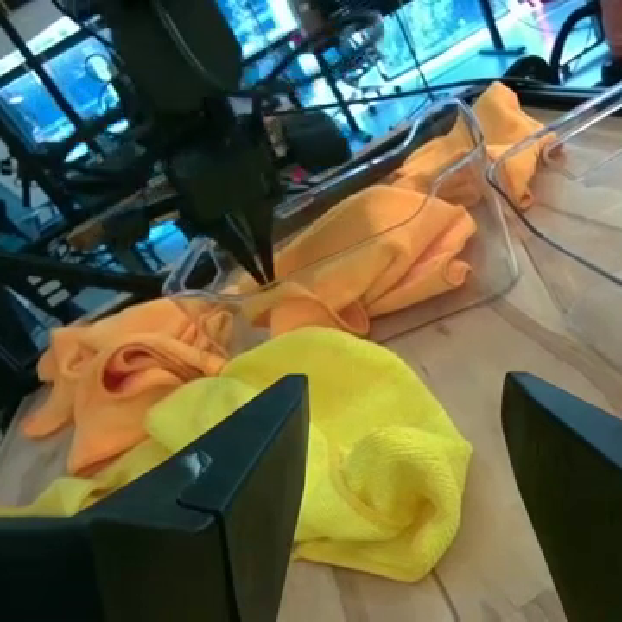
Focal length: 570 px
tool tip to the cloth seen at (x=391, y=451) along axis	12.8 centimeters
Image vertical correction to aim the fingers at the cloth seen at (x=391, y=451)	down
